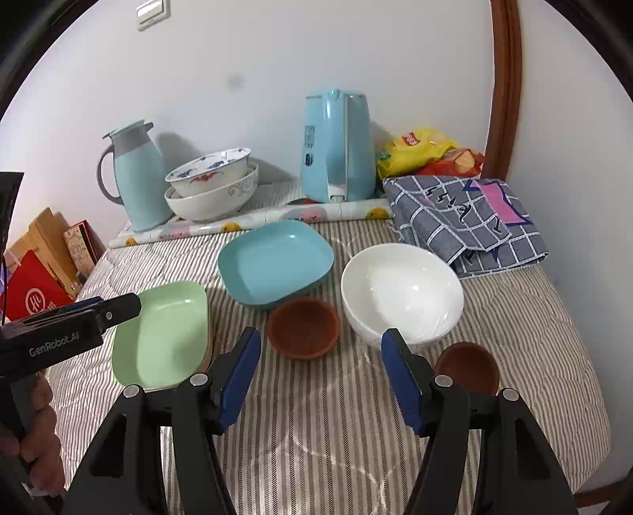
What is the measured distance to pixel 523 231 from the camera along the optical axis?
30.4 cm

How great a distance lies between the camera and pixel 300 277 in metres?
0.313

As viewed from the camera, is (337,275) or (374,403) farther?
(337,275)

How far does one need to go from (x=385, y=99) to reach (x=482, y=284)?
1.388 ft

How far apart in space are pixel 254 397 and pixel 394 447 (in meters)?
0.140

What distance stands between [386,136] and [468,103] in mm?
244

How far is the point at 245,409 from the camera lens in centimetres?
19.9

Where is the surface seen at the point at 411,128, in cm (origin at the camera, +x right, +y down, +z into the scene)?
(20.9, -32.6, 46.8)

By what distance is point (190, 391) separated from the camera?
0.064 metres

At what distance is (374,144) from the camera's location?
0.493 metres

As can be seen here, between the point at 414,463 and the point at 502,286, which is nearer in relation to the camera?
the point at 414,463

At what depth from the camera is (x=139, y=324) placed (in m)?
0.253

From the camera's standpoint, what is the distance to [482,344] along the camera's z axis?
0.226 m

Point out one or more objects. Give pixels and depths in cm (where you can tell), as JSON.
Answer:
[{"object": "red box", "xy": [31, 297]}, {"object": "blue kettle", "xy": [336, 146], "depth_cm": 30.5}, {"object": "white bowl", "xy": [402, 291], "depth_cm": 26.1}, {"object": "checked cloth", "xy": [470, 221], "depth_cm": 32.8}, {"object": "blue plate", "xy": [276, 263], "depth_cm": 33.4}]

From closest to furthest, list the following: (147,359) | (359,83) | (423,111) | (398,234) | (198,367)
(198,367) → (147,359) → (398,234) → (359,83) → (423,111)

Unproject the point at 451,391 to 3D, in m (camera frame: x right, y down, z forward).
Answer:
(0.043, 0.040, 0.065)

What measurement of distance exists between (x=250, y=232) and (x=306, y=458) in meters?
0.300

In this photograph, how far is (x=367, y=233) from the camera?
378 millimetres
